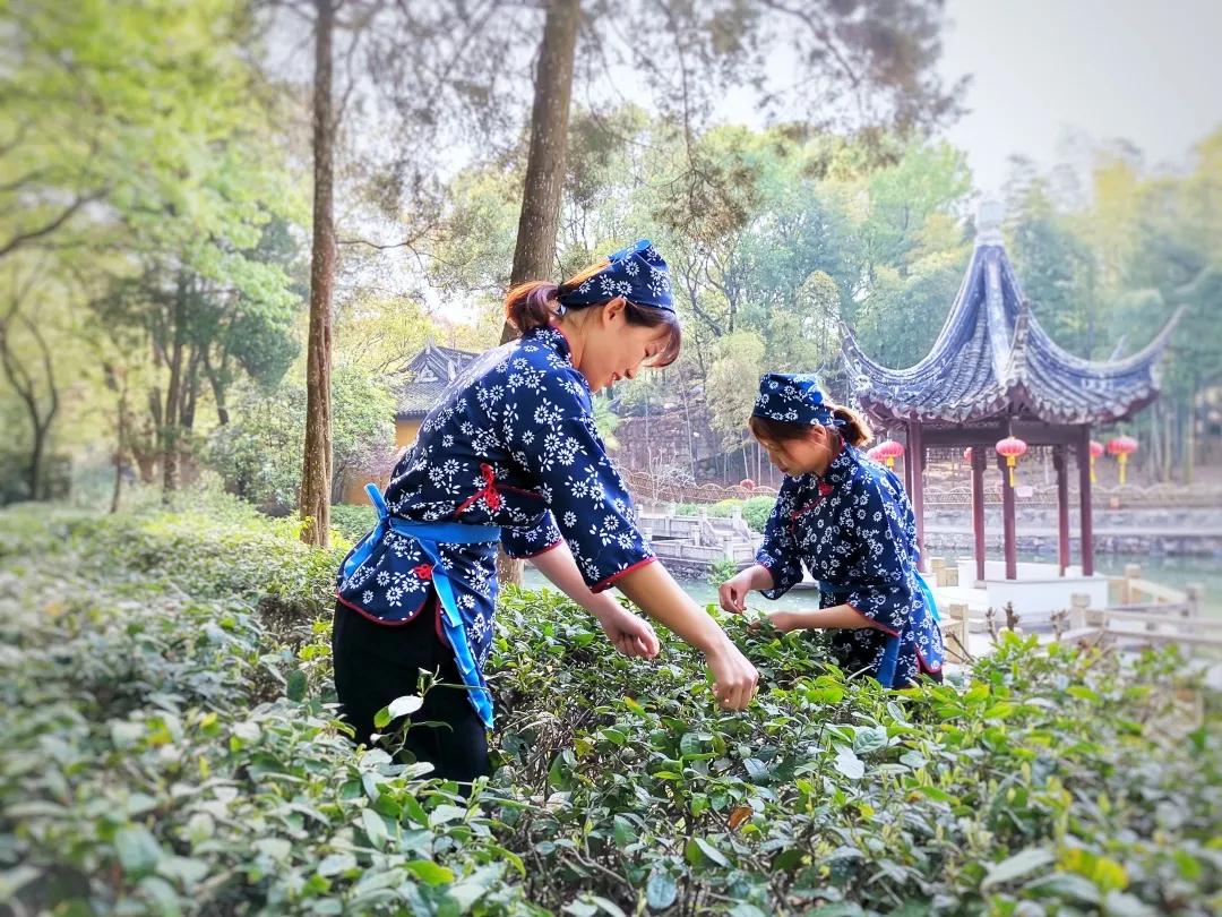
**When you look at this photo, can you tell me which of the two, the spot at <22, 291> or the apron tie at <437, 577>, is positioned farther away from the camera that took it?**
The apron tie at <437, 577> is further.

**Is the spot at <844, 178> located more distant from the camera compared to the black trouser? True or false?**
True

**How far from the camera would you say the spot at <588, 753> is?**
The depth is 209 cm.

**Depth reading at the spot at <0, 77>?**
I'd estimate 141 cm.

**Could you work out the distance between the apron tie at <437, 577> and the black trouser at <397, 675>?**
Around 19 cm, point to point.

